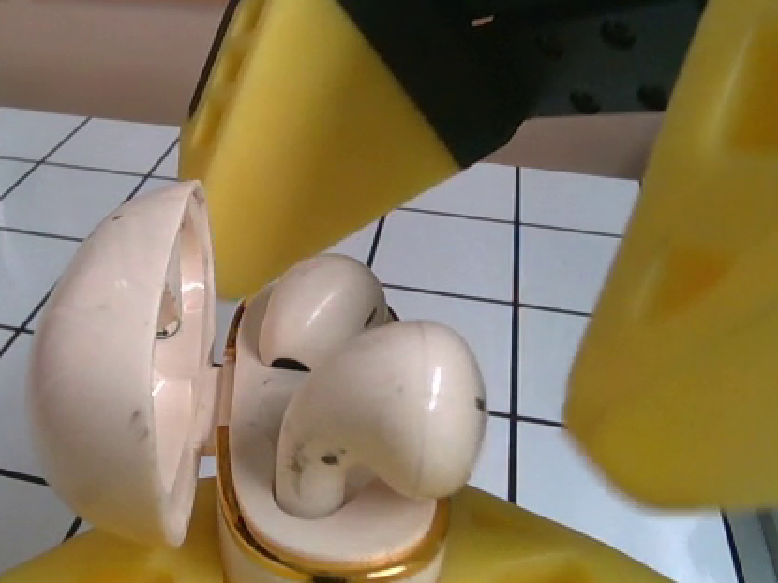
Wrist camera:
If the aim is to nudge the lid so it ends up nearer the tiny pale earbud near column 390, row 407, should the gripper contact the lid on its right or left side from the camera's perspective?
left

If you faced the camera, which of your ears, left or right, would be farther from the lid?
left

